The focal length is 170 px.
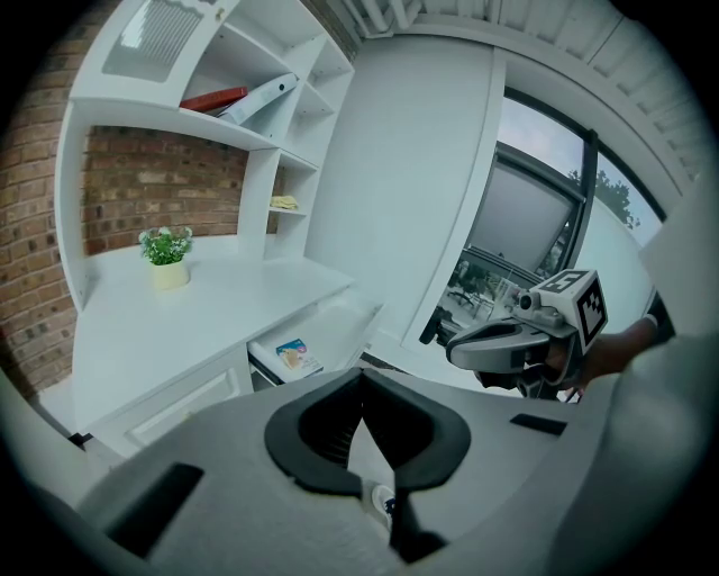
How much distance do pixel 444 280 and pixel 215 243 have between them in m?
1.266

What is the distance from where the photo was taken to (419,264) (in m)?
1.017

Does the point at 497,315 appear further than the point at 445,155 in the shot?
Yes

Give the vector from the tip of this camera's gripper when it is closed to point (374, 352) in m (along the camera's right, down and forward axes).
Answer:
(0.116, 0.489, 1.201)

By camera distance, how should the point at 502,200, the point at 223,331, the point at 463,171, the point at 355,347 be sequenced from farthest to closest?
the point at 502,200 → the point at 463,171 → the point at 355,347 → the point at 223,331

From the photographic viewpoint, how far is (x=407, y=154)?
2.785 feet

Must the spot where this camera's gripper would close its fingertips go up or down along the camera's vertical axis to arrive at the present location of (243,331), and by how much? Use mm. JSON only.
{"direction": "down", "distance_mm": 56}

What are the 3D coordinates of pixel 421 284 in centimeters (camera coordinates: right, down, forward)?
(39.9, -0.9, 104.8)

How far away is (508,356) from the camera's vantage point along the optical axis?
118 millimetres

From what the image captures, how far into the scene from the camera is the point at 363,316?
0.816m

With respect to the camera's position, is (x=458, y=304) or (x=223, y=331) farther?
(x=458, y=304)

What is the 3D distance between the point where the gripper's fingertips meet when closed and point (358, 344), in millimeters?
408

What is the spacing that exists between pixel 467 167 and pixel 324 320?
3.745 ft

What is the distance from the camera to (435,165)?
2.702 feet

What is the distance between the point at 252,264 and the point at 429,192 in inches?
39.85

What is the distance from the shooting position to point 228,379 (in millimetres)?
324

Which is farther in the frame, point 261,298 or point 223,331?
point 261,298

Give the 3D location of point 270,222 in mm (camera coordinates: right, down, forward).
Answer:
(-581, -413, 998)

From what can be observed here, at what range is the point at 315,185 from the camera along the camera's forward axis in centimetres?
82.6

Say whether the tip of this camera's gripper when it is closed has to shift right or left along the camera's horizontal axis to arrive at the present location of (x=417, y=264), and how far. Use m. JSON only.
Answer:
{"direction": "right", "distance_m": 0.353}

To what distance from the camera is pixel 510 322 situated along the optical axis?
16.5 centimetres

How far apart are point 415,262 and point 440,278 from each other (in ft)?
0.616

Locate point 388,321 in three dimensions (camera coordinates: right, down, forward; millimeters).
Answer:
(207, 257, 1192)

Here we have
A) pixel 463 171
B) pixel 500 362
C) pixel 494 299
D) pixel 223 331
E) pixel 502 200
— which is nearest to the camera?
pixel 500 362

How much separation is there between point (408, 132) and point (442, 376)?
1.753 metres

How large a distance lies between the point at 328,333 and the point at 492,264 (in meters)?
1.240

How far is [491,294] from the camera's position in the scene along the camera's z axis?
1.167 m
